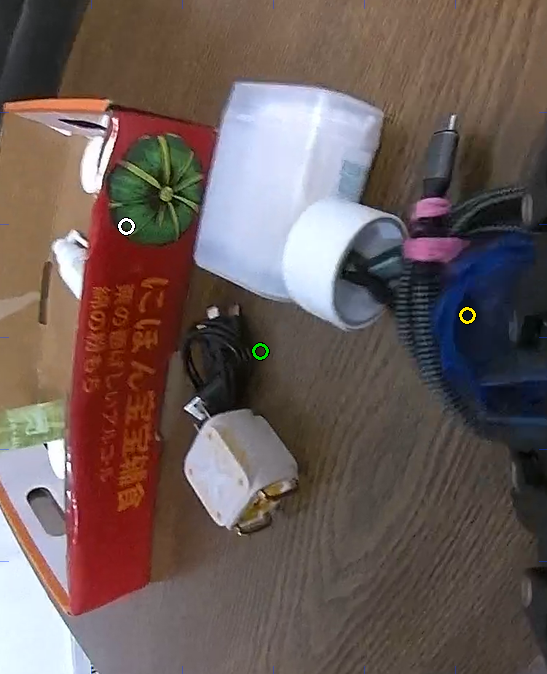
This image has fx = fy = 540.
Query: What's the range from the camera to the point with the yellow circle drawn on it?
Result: approx. 13 cm
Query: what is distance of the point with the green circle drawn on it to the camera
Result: approx. 27 cm
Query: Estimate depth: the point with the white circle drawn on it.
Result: approx. 26 cm
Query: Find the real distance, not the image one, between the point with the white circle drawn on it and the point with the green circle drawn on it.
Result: approx. 9 cm
